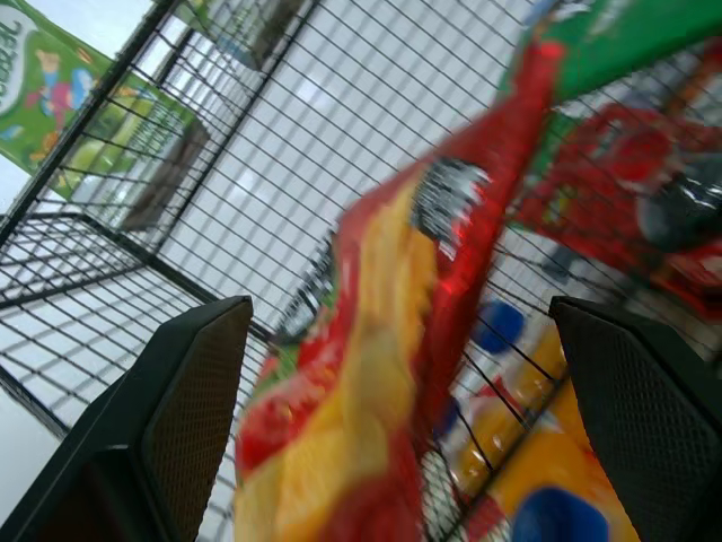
**Question:** What is the depth value of pixel <443, 173>, in inches?
**Answer:** ~4.1 in

**Question:** What depth does the camera see pixel <174, 416> at, in inches?
**Answer:** ~2.6 in

**Question:** For this image, determine the depth of pixel <132, 40>. (Unit: inches)
**Answer:** ~7.1 in

**Question:** What's the distance between pixel <278, 501> and pixel <104, 417>, in inches?
**Answer:** ~1.6 in

**Question:** Depth-wise, pixel <675, 494> or pixel <278, 501>: which comes first?
**Answer:** pixel <675, 494>

